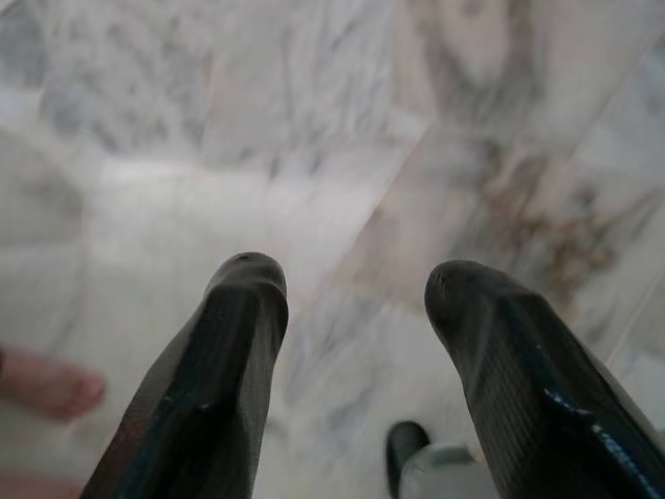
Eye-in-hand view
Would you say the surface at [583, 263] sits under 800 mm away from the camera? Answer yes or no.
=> yes
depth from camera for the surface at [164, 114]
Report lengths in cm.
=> 75.1 cm
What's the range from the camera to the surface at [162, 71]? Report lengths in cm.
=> 77.0 cm
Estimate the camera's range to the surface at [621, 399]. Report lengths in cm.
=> 6.3 cm
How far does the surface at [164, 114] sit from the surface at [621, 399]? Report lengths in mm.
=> 808 mm
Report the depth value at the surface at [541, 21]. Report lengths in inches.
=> 30.8 in
